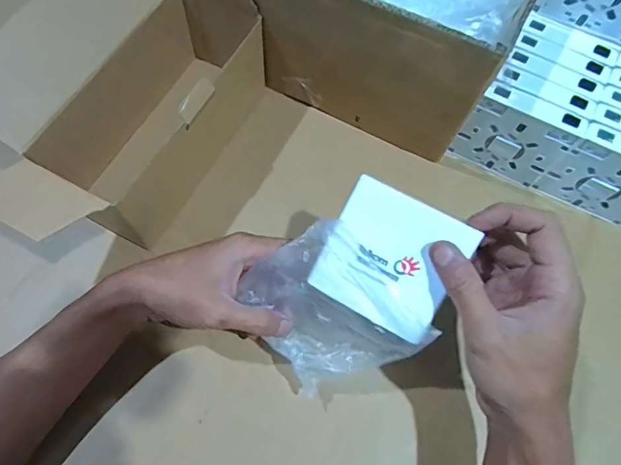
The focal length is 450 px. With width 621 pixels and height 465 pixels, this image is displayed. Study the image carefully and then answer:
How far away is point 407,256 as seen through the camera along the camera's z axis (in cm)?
29.8

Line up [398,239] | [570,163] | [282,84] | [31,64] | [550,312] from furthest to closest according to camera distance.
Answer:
[282,84] > [570,163] > [31,64] > [398,239] > [550,312]

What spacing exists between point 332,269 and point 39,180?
0.214 metres

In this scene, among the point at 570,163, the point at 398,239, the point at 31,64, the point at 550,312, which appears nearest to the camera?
the point at 550,312

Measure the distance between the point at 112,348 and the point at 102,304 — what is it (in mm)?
41

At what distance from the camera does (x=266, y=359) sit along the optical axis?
0.368m

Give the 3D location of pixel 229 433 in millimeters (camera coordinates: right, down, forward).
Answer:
(-65, 159, 350)

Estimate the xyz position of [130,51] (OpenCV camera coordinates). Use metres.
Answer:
(-0.161, -0.161, 0.382)

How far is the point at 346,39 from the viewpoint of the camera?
374 mm

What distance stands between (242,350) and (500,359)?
200mm

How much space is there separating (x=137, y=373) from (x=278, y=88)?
0.311 meters

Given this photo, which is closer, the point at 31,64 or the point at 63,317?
the point at 63,317

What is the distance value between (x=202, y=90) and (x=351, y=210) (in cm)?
15.8

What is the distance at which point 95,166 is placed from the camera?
41.1 centimetres

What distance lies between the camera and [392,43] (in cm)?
34.9

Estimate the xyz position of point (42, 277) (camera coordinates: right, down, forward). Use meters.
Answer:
(-0.245, 0.041, 0.388)

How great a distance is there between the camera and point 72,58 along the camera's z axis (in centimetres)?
39.1

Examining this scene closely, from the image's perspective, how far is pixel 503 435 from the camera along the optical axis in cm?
28.3

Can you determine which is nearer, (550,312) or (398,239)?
(550,312)

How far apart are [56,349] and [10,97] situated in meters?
0.220

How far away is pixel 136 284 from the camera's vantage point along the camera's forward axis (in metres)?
0.312

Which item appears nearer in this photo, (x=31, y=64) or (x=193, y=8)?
(x=31, y=64)

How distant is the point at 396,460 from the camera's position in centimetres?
34.9
